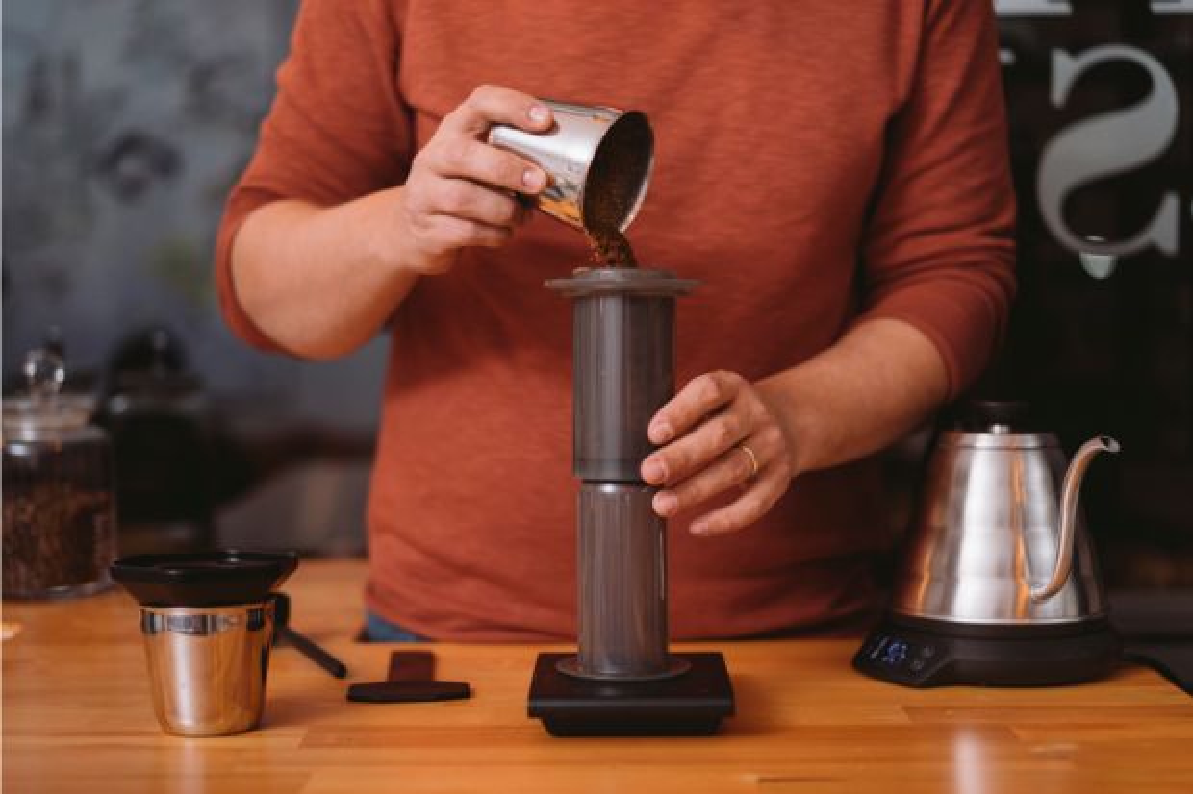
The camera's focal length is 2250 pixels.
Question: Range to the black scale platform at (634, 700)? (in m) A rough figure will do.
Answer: ~1.4 metres

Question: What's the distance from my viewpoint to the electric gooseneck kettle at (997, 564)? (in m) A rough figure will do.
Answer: ~1.5 metres

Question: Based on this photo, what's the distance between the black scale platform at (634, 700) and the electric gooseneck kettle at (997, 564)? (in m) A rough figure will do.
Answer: ~0.3 metres

